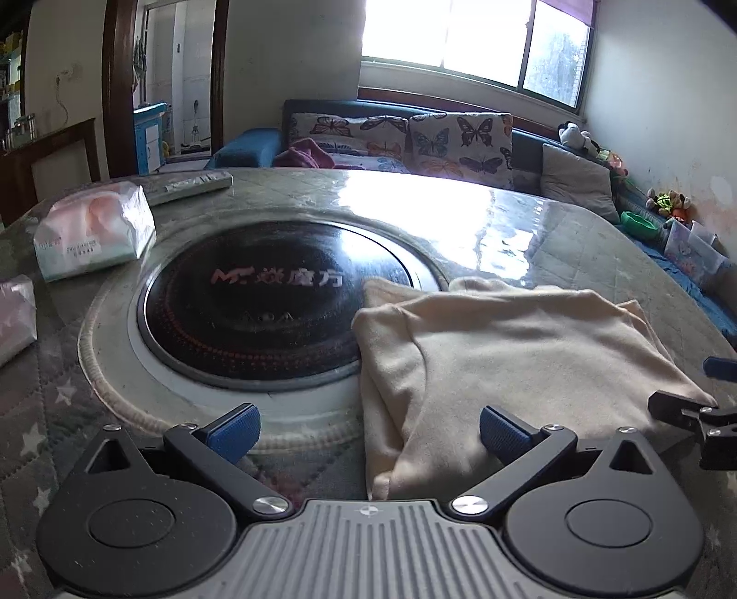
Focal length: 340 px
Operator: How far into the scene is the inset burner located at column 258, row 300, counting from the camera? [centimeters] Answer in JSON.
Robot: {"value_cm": 25.1}
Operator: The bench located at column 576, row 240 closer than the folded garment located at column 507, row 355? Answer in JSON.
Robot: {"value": false}
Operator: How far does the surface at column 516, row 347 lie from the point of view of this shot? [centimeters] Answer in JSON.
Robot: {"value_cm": 20.3}
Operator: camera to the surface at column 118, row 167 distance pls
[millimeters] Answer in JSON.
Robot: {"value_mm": 1676}
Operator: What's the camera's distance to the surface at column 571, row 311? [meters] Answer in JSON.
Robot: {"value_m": 0.241}
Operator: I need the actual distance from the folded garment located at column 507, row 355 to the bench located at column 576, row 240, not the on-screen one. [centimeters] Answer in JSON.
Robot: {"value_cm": 36.3}
